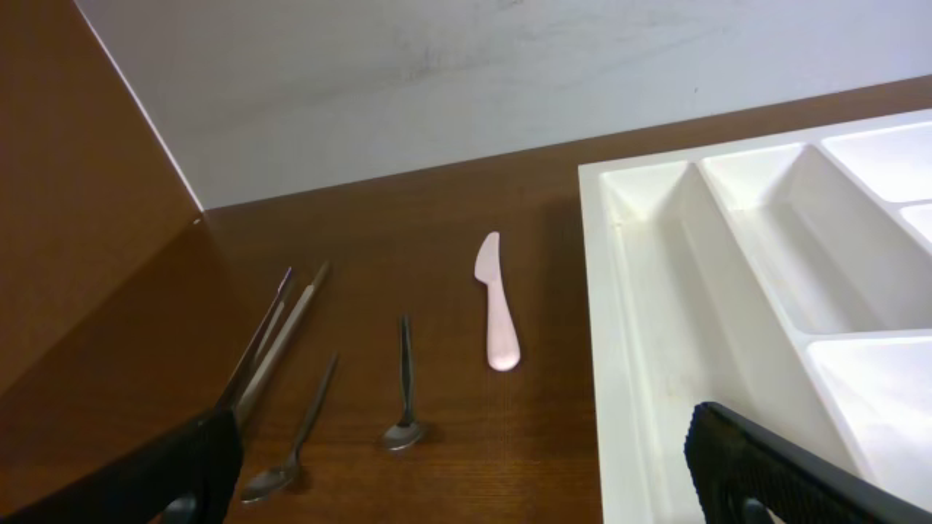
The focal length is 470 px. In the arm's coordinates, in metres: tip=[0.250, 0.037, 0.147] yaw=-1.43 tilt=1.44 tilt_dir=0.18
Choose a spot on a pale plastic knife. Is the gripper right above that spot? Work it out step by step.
Pale plastic knife: pixel (503, 348)
Going straight down, the gripper lands: below the picture
Offset right in the picture: about -0.013 m
Offset up in the picture: about 0.174 m
Picture right, in the arm's axes = (cos(yaw), sin(yaw)) = (cos(-1.43), sin(-1.43)) = (0.140, -0.990)
Picture up, in the arm's axes = (-sin(yaw), cos(yaw)) = (0.990, 0.140)
Move = offset right * picture right + offset up * picture up = -0.013 * (0.140, -0.990) + 0.174 * (0.990, 0.140) = (0.170, 0.037) m
New position = tip + move = (0.250, 0.037) + (0.170, 0.037) = (0.420, 0.074) m
Length of the move = sqrt(0.170^2 + 0.037^2) = 0.174 m
Lined up (within 0.02 m)? 0.174 >= 0.02, so no
